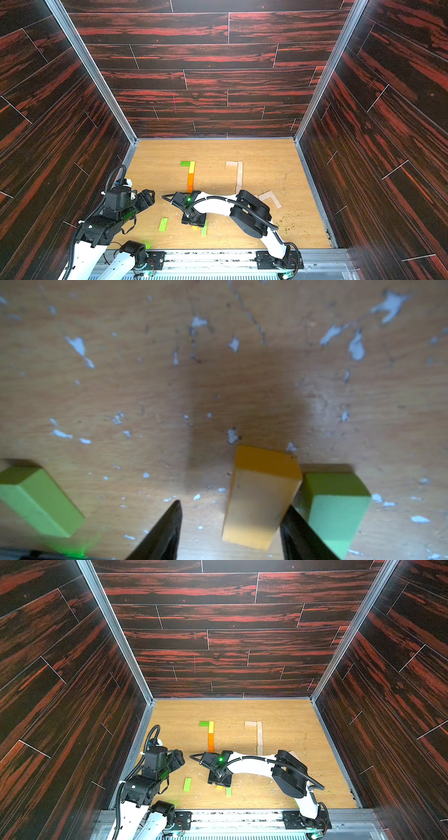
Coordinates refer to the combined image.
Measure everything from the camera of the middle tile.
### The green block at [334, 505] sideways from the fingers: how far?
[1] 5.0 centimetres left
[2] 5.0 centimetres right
2

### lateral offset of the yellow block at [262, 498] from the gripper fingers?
1.6 centimetres right.

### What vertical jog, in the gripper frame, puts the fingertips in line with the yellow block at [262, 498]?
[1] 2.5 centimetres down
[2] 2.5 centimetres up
2

